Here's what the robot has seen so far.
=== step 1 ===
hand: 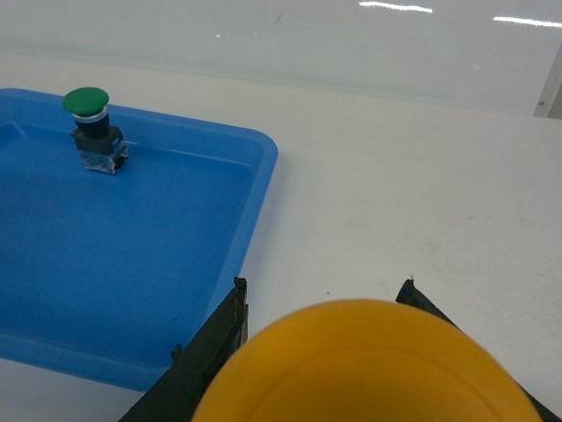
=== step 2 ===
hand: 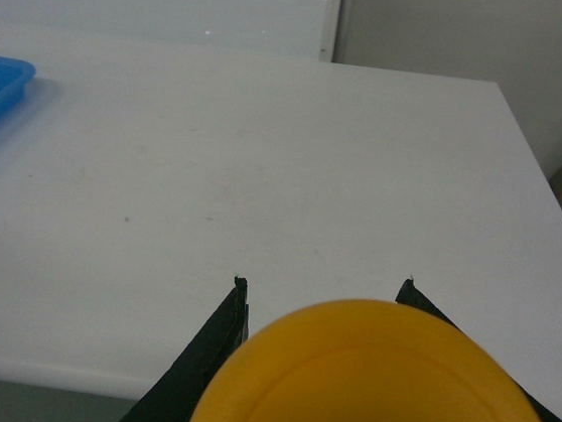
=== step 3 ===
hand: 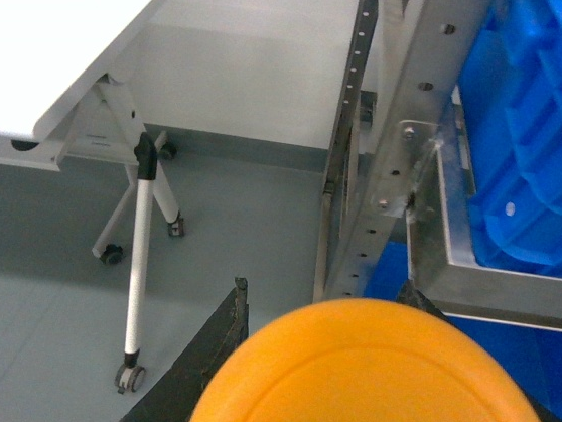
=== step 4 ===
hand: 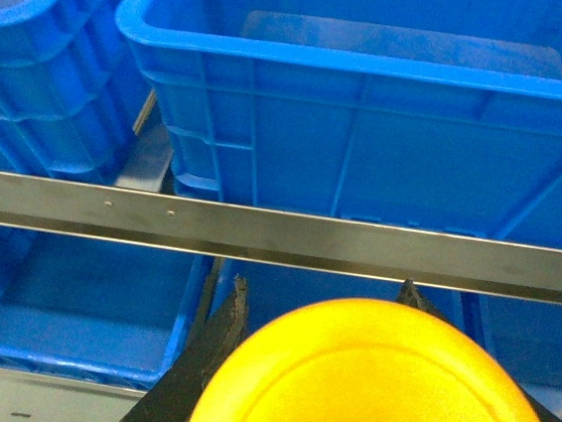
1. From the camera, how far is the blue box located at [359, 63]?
It's roughly 209 mm from the lens.
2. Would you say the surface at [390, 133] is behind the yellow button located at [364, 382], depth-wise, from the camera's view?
Yes
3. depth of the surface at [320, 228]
334 mm.
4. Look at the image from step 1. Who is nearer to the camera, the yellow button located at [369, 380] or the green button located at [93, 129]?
The yellow button, I think.
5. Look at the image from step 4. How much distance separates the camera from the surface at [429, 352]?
About 78 mm from the camera.
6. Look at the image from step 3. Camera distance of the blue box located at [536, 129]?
I'd estimate 272 mm.
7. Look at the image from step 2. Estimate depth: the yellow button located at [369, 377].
Maybe 64 mm.
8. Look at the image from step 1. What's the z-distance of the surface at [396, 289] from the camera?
Maybe 326 mm.
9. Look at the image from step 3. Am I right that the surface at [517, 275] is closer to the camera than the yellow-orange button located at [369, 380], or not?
No
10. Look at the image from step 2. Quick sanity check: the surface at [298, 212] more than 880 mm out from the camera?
No
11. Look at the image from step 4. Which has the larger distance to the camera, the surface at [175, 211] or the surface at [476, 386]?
the surface at [175, 211]
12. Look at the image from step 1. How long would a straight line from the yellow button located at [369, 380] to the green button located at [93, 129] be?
356 mm or so.
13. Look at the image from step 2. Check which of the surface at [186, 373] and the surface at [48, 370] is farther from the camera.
My answer is the surface at [48, 370].
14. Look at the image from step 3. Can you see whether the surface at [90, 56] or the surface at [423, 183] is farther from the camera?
The surface at [90, 56] is farther.
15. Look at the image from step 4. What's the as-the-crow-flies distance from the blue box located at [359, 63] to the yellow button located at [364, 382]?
Just about 180 mm.
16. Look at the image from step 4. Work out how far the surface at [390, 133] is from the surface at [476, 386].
It's about 198 mm.
